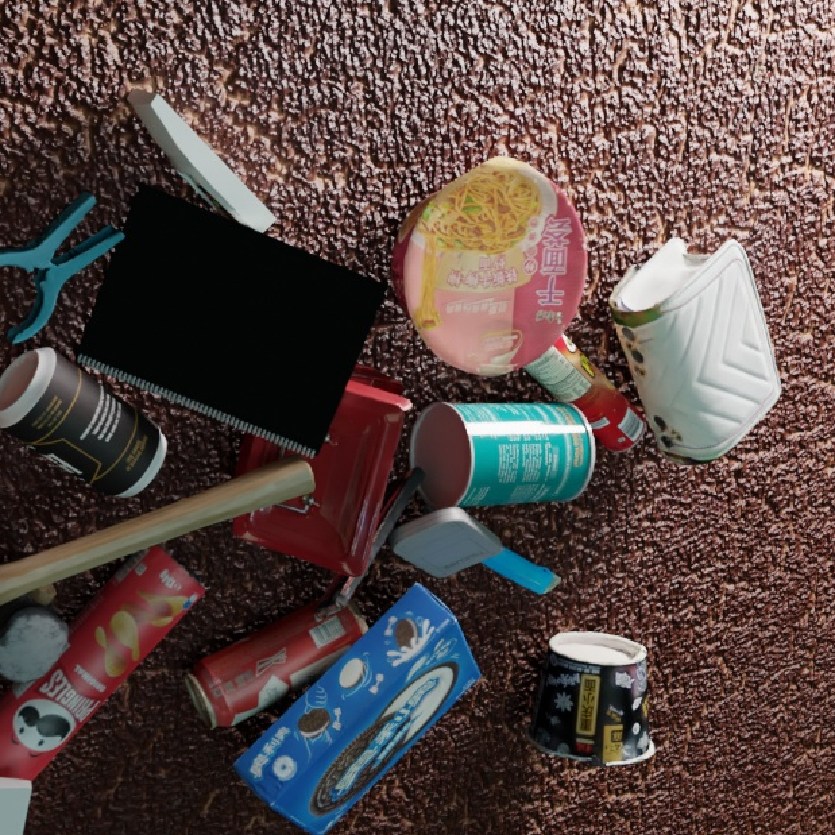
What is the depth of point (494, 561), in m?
1.26
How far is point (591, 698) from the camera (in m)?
1.28
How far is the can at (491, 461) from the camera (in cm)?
117.1
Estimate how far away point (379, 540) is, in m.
1.11
